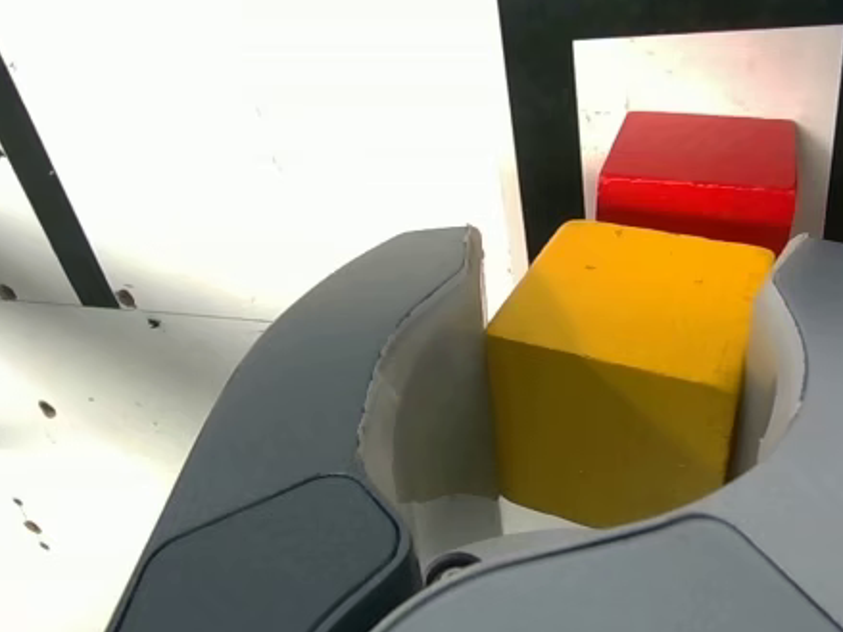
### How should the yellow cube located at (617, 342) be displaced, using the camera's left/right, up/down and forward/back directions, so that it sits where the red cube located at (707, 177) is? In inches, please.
right: 1.0, up: 1.2, forward: 1.6

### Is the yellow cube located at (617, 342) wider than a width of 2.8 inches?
no

